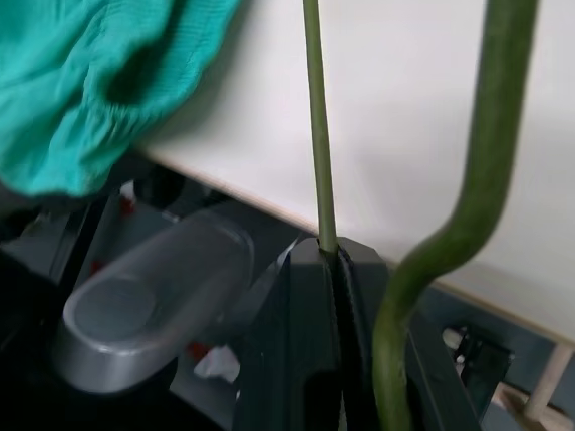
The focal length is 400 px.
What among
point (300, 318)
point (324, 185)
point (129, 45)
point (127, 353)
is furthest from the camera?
point (127, 353)

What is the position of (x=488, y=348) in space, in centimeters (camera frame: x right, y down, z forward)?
(37.8, 25.0, 74.4)

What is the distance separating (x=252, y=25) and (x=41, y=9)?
0.087 meters

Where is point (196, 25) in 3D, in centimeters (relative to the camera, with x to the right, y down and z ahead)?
(-3.2, -6.6, 13.6)

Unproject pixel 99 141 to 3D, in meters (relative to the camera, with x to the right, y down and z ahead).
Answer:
(-0.065, -0.025, 0.135)

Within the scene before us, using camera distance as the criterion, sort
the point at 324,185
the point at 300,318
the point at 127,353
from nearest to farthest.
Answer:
the point at 300,318, the point at 324,185, the point at 127,353

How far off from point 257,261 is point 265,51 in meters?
0.286

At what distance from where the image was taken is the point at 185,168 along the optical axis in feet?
0.507

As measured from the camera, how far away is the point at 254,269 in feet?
1.319

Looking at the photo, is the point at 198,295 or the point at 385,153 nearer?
the point at 385,153

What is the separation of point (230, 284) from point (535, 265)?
0.285 meters

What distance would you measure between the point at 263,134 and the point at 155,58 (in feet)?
0.152

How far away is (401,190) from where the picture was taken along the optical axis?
0.413 ft

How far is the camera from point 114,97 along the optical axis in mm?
134

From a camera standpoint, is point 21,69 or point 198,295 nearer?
point 21,69

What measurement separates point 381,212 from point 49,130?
0.132m

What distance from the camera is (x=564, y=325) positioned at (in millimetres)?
113

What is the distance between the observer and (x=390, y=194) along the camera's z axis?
12.7 centimetres

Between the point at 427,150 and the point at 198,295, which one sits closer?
the point at 427,150

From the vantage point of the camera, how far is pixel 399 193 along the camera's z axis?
0.126 metres

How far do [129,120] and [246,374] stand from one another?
0.104 metres

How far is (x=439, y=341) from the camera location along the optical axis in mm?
64

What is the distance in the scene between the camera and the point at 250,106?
0.475 feet
